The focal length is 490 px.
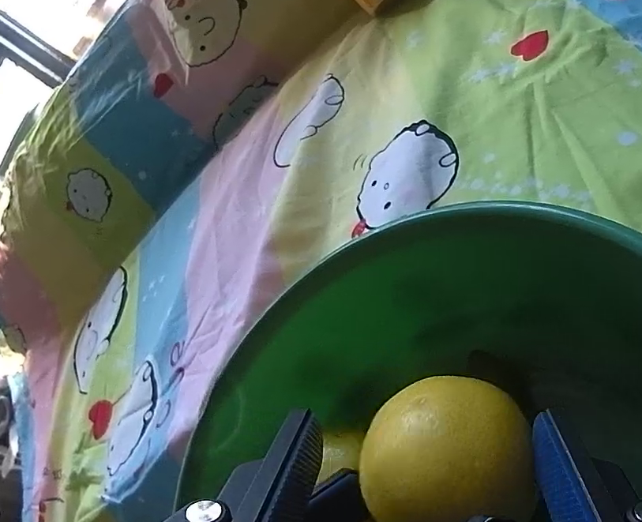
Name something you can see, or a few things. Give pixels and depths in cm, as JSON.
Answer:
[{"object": "round yellow citrus", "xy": [449, 464], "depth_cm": 10.1}]

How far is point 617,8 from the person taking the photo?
0.221 m

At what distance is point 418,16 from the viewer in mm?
348

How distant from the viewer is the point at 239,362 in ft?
0.603

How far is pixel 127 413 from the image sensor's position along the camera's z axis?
0.386 meters

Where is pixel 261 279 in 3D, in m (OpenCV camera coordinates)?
(-0.036, 0.011, 0.292)

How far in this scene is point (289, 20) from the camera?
0.450 m

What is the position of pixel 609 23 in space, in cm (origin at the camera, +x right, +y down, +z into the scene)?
(15.6, -14.2, 22.0)

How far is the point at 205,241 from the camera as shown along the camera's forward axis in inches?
15.67

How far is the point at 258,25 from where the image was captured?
0.456 m

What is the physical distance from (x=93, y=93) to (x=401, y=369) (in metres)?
0.531

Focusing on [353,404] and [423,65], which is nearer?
[353,404]

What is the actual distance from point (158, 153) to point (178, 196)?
63 millimetres

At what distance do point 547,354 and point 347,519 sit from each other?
91 mm

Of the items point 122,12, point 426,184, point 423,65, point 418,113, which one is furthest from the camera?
point 122,12

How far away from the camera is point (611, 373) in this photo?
13.7 centimetres

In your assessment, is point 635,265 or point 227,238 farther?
point 227,238

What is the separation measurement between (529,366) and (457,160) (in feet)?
0.407
